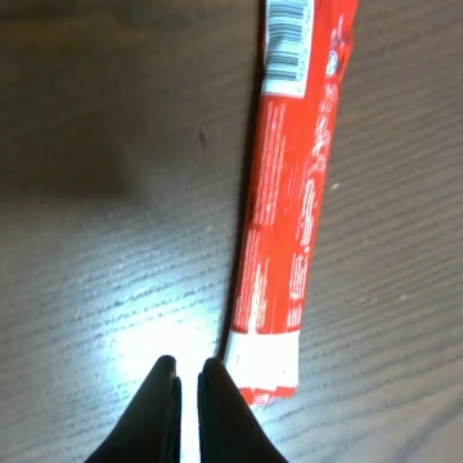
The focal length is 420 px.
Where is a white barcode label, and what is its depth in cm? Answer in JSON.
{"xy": [295, 34], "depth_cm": 13.2}
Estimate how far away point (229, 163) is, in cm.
14.7
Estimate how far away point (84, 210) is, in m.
0.140
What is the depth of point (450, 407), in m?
0.191
